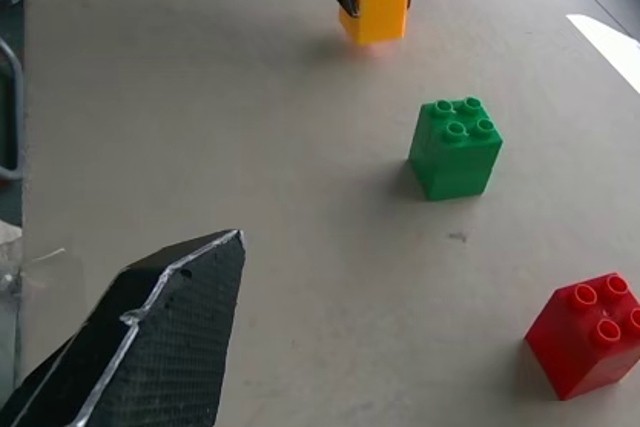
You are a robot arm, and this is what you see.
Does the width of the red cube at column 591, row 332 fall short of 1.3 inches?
No
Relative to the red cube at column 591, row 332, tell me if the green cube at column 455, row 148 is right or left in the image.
left
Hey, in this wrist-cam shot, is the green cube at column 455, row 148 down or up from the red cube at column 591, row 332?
up
